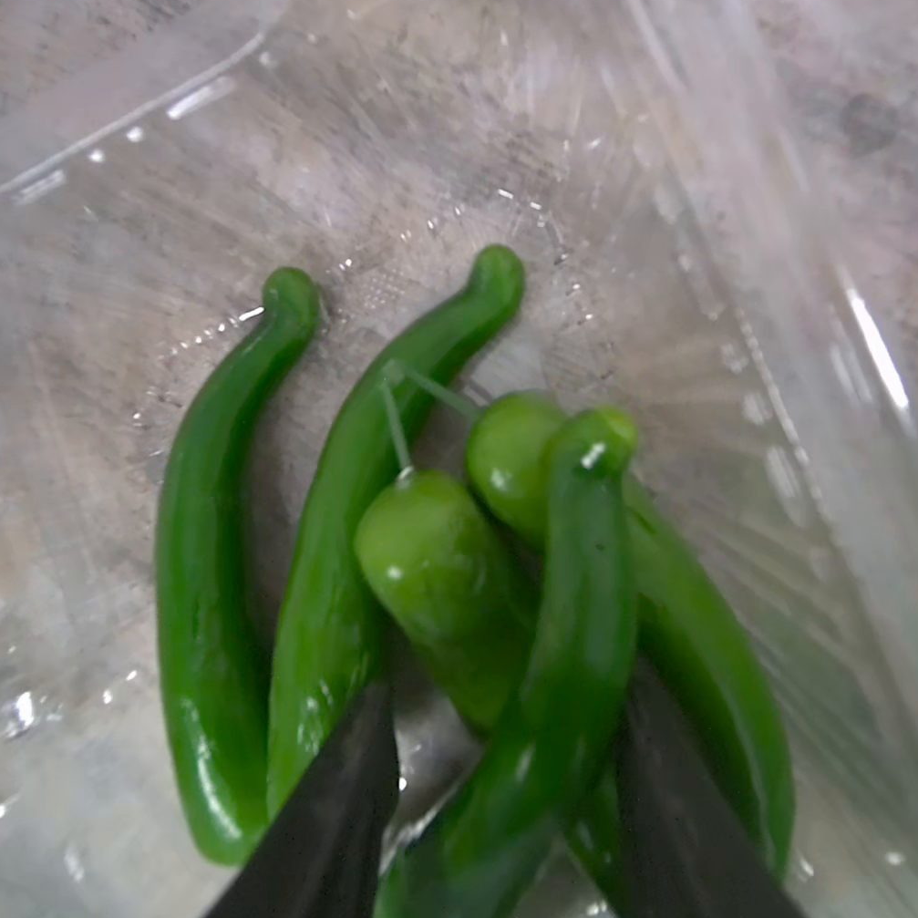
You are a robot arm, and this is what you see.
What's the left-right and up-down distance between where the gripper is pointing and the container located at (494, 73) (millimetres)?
Left: 2mm / up: 84mm.
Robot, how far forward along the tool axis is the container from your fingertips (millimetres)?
75mm.
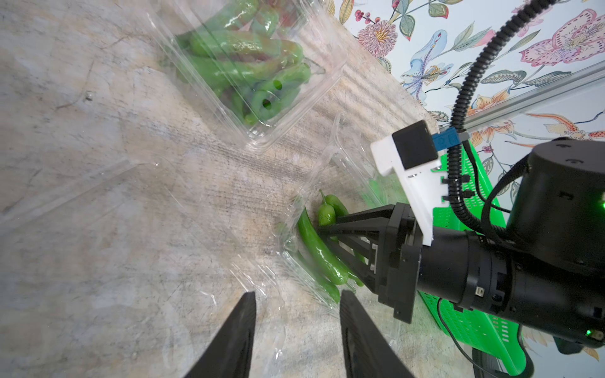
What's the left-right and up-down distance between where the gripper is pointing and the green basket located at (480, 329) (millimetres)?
Right: 254mm / down: 218mm.
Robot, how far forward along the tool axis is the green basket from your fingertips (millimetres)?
117mm.
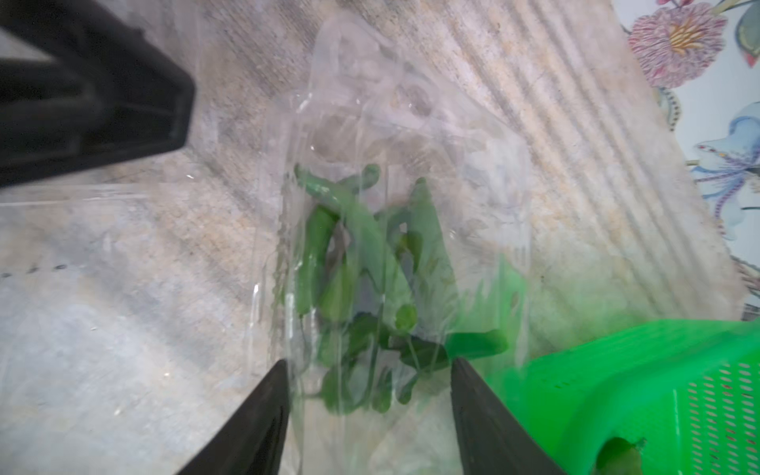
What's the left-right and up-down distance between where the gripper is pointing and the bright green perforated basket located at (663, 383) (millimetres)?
Right: 160mm / down: 49mm.
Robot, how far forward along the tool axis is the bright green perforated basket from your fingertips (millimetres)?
34mm.
